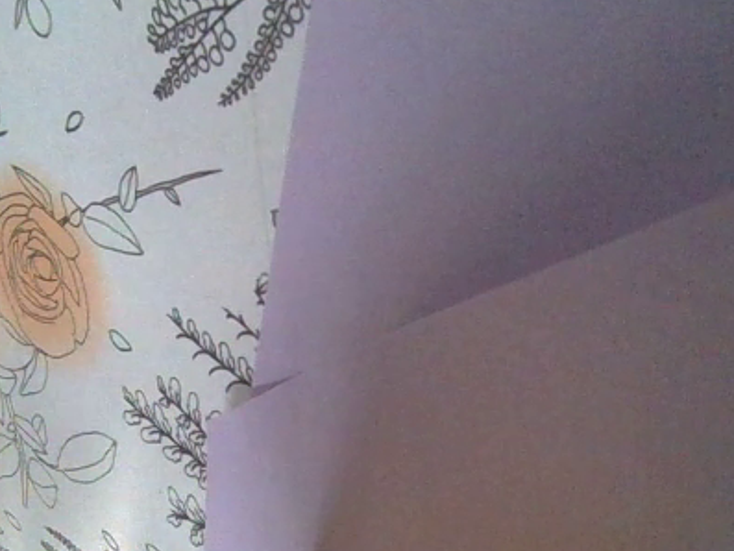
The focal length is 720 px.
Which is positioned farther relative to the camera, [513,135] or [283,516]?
[283,516]

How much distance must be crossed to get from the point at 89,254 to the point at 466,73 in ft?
0.196

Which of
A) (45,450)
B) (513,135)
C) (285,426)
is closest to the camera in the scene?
(513,135)

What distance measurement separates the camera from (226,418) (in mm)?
91

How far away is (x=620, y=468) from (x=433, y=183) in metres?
0.031

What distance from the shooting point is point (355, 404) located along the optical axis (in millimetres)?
79

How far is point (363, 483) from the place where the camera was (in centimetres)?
8.1

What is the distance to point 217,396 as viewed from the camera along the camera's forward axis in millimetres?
91

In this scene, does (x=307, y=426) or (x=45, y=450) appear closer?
(x=307, y=426)

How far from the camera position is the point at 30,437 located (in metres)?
0.124

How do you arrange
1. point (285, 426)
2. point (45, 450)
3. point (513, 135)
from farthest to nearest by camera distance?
1. point (45, 450)
2. point (285, 426)
3. point (513, 135)

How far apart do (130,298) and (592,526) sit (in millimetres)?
64

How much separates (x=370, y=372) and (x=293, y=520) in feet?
0.082

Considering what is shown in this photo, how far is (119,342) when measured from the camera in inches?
3.94

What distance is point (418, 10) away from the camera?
65mm

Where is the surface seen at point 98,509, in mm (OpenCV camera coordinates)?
(-45, 39, 116)

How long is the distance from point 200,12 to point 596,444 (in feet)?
0.191

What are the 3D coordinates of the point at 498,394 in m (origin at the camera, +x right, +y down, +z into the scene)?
(0.013, 0.011, 0.069)

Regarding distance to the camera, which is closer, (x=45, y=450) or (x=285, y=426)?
(x=285, y=426)

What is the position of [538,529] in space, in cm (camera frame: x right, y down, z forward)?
(1.7, 2.5, 6.9)

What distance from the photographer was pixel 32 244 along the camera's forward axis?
10.6 cm

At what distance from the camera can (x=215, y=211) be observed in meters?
0.082
